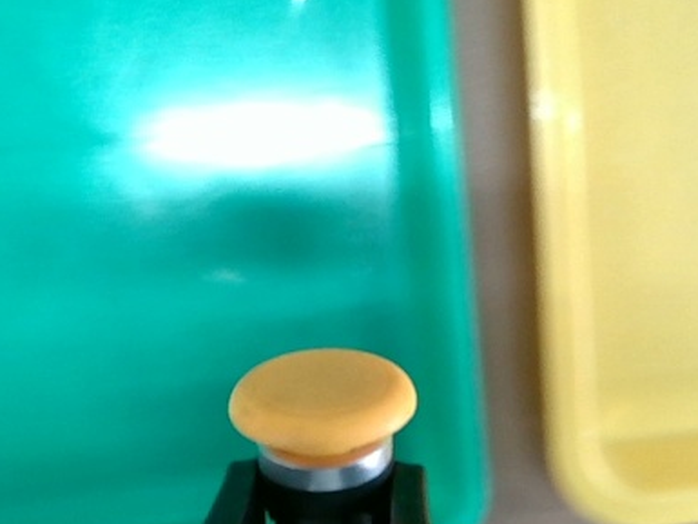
Is it the case that the spot at pixel x=339, y=425 is closer to the camera than the spot at pixel x=140, y=22? (Y/N)
Y.
Depth reading at the spot at pixel x=349, y=448, in centimetres?
13.6
What distance separates the spot at pixel x=35, y=205 from the camera, in centimetres?
25.7
I'd like to know the distance between the spot at pixel x=339, y=425 and the spot at pixel x=349, y=448. Measure in centimetres.
0.5
Any idea how far the spot at pixel x=35, y=205 is from the spot at pixel x=564, y=323, in centimetres?
19.5
Find the depth of the spot at pixel x=619, y=187. Measure in centimetres.
26.7
Tell me the distance between the camera and the spot at pixel x=515, y=361. Measure in centimetres.
27.3
distance from camera to the spot at pixel x=564, y=323, in centimetres?
24.6
